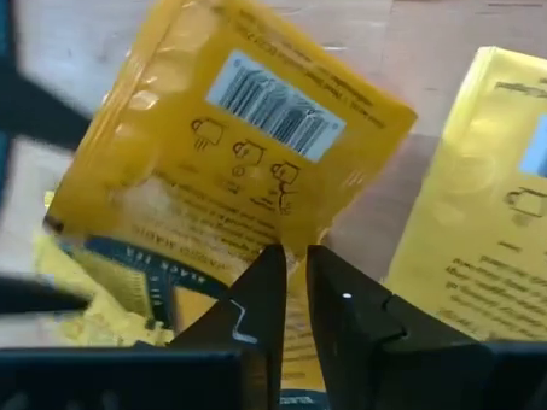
(1) What's the distance to the yellow tea sachet at pixel (231, 177) from the camera position? [mm]
Solution: It's 90mm away.
(2) Need to know if pixel (441, 115) is further from the camera than pixel (56, 27).
Solution: No.
(3) please estimate depth for pixel (486, 25)
[mm]
Solution: About 88mm.
